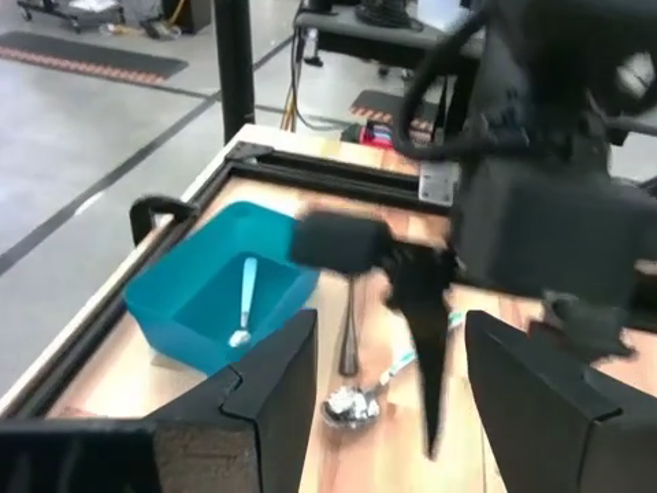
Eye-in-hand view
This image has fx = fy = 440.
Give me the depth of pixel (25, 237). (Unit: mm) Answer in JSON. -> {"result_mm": 1774}
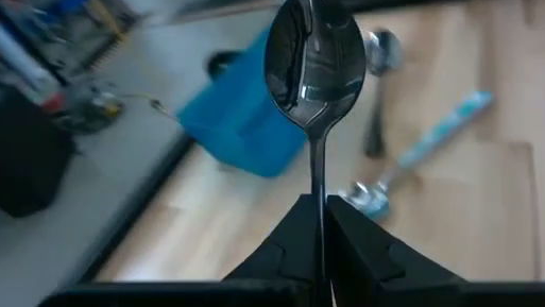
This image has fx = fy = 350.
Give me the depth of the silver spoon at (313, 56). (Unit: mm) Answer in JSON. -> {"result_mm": 97}
